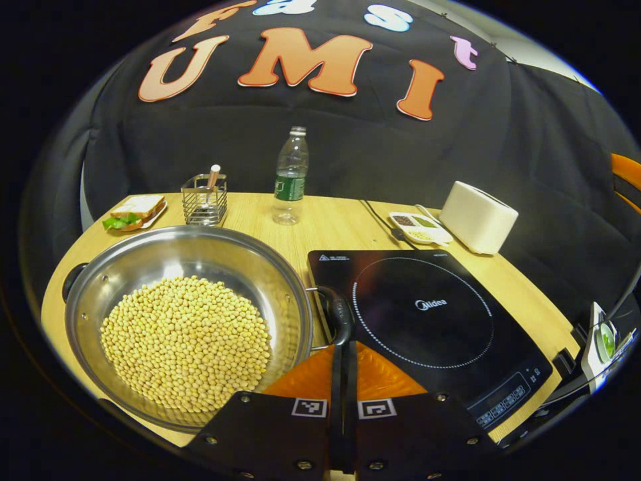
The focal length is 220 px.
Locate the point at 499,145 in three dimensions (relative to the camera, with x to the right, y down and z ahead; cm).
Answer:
(79.7, -50.5, 61.3)

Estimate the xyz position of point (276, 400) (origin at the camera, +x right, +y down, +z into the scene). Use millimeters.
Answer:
(-20, 73, 62)

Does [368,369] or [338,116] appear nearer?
[368,369]

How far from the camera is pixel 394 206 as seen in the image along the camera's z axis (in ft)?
2.217

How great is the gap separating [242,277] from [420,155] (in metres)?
0.748

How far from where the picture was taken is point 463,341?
173 millimetres

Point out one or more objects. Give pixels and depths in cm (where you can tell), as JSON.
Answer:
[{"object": "sandwich plate", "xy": [136, 212]}, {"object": "black induction cooktop", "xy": [426, 314], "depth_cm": 21.0}, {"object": "white toaster", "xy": [479, 217], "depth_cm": 42.0}, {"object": "water bottle", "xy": [290, 177]}, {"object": "cable", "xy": [376, 217]}, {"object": "wire basket", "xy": [204, 199]}]

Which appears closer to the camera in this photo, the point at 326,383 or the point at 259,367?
the point at 326,383

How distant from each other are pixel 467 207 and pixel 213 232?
0.573 metres

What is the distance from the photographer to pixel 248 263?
248 mm

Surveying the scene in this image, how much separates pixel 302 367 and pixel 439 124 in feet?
2.849

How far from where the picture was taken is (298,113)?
1.789 ft

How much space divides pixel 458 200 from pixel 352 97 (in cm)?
48.2

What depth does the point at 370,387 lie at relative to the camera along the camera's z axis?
0.246ft

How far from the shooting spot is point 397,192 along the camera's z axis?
0.764 m

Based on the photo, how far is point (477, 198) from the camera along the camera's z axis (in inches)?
16.66

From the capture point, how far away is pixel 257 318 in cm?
21.6

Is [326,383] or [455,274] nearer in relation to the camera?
[326,383]
